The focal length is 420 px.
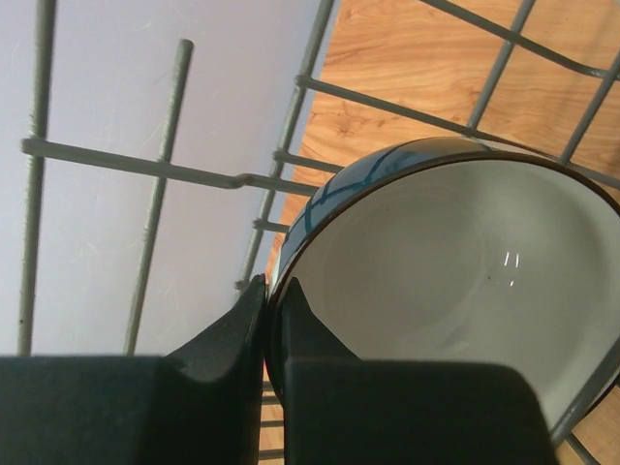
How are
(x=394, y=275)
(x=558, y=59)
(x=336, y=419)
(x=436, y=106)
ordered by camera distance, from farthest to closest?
(x=436, y=106) → (x=558, y=59) → (x=394, y=275) → (x=336, y=419)

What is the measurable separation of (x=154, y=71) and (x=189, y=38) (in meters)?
0.06

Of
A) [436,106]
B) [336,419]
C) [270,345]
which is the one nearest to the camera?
[336,419]

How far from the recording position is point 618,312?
0.476 ft

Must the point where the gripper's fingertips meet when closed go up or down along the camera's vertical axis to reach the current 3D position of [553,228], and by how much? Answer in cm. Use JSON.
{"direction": "up", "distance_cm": 2.0}

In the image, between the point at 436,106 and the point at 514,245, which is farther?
the point at 436,106

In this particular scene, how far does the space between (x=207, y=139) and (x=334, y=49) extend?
20.6cm

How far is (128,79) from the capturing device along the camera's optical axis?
0.51 metres

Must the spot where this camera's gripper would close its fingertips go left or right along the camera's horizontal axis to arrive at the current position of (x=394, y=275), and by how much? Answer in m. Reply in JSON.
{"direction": "right", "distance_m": 0.045}

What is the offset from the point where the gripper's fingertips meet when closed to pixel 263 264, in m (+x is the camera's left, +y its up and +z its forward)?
(0.058, -0.030, 0.477)

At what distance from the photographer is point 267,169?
615 millimetres

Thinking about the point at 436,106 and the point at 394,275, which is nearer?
the point at 394,275

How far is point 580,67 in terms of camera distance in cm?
22.3

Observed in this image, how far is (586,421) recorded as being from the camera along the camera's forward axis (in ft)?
0.65

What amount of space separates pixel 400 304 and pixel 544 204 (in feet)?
0.21

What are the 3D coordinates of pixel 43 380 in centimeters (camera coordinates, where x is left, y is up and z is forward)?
(2.2, -1.2, 3.3)

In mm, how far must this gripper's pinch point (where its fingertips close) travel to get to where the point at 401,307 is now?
56

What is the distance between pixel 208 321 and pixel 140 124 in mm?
320

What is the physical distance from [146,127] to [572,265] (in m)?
0.52

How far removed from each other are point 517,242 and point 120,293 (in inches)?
22.75

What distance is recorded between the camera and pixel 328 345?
0.284ft

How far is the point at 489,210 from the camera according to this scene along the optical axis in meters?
0.15

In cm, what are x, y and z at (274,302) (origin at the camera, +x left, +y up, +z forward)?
(1.0, -2.0, 12.0)

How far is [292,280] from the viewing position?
13.3 cm

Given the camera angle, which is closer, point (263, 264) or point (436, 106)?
point (436, 106)

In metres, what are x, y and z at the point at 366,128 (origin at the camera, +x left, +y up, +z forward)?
(-0.056, 0.103, 0.415)

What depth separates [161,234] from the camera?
1.955ft
